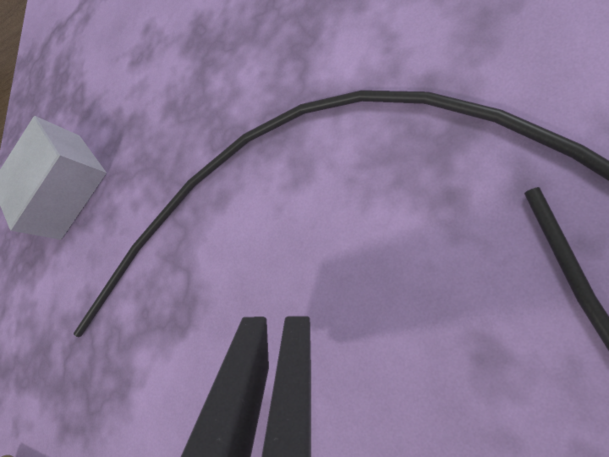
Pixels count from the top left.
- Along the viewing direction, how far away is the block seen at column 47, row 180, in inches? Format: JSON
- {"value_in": 7.5}
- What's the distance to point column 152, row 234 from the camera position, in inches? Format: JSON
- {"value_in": 7.0}
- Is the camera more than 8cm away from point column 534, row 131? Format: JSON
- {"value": true}
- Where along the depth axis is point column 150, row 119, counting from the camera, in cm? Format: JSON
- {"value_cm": 20.3}
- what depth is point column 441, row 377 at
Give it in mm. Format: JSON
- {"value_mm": 108}
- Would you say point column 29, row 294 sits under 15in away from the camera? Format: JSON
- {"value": true}
